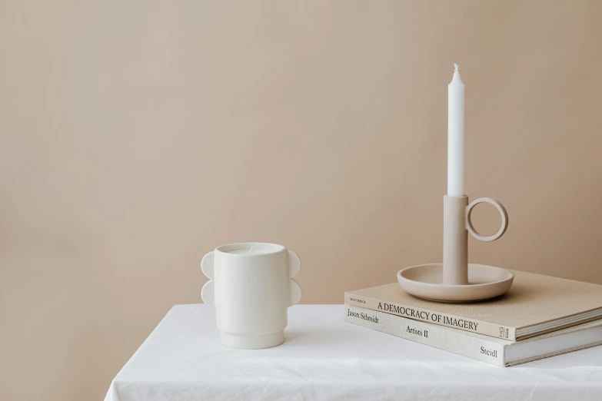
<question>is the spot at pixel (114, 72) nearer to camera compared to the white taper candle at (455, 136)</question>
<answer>no</answer>
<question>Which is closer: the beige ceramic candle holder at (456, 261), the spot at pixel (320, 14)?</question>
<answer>the beige ceramic candle holder at (456, 261)</answer>
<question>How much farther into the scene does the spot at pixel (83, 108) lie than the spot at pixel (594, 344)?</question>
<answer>0.50 m</answer>
